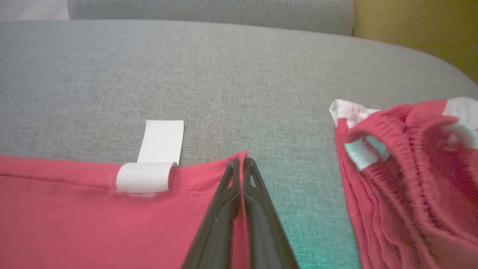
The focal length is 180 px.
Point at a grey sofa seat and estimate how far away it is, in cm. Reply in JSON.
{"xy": [324, 16], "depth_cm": 30.7}
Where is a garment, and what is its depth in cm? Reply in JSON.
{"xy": [77, 224], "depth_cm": 9.2}
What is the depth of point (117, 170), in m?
0.105
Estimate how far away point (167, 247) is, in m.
0.090
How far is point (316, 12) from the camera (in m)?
0.302
